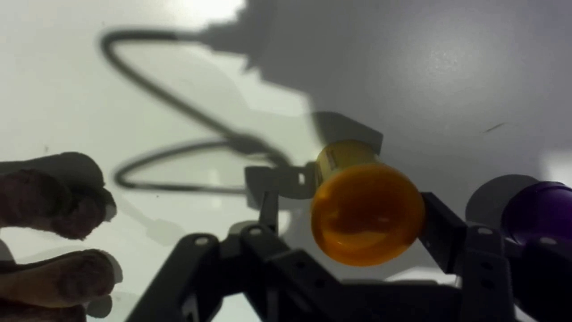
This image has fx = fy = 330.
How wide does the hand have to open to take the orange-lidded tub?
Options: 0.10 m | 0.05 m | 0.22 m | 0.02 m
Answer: 0.05 m
